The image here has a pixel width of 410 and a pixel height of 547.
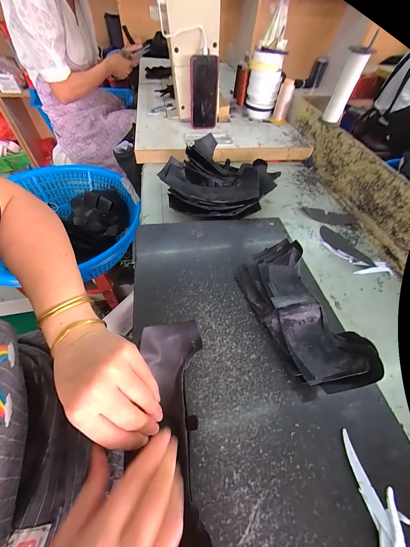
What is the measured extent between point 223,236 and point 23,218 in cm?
30.1

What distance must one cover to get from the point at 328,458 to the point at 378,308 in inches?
10.51

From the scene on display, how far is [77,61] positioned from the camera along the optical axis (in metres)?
0.79

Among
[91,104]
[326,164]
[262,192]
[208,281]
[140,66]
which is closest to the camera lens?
[208,281]

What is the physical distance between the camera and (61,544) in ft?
0.48

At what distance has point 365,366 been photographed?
220mm

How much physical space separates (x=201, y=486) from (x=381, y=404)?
22.6 centimetres

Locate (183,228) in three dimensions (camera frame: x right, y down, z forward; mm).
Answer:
(-42, -87, 408)

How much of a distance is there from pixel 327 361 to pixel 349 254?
289 mm

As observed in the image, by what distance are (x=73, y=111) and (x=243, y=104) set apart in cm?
69.2

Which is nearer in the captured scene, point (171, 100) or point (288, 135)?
point (288, 135)

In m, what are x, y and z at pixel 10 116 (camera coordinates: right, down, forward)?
(-1.340, -1.085, 1.460)

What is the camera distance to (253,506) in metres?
0.20

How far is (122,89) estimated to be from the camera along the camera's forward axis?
1.33 metres

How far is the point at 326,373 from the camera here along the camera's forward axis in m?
0.24

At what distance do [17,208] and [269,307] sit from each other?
1.087 ft

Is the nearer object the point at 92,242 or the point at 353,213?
the point at 353,213

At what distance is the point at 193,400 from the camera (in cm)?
24.3

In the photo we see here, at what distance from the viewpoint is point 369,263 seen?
1.400ft

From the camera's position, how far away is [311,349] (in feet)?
0.87

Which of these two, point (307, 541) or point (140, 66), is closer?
point (307, 541)

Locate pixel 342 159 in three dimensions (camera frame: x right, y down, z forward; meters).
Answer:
(0.363, -0.302, 0.560)

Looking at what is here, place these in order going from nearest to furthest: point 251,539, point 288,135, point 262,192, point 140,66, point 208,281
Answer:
point 251,539 < point 208,281 < point 262,192 < point 288,135 < point 140,66
